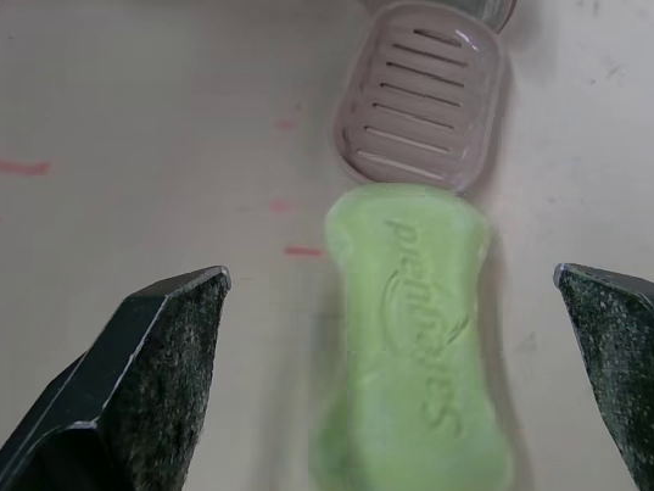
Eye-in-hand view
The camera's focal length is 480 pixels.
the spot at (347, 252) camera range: 143 mm
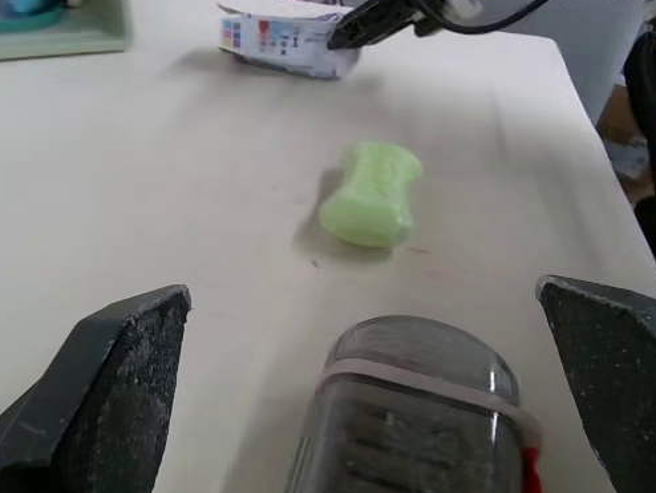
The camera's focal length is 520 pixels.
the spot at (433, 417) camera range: 149 mm
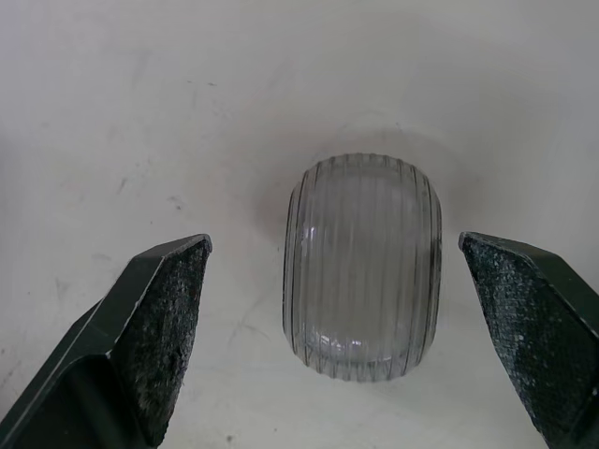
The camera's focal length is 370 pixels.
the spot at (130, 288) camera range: 65 mm
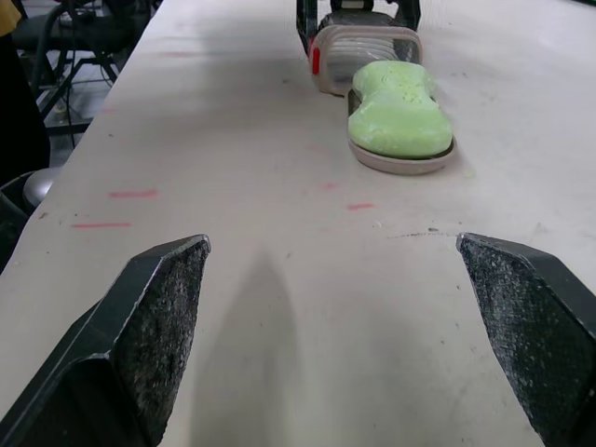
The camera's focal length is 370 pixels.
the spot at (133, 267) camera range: 72 mm
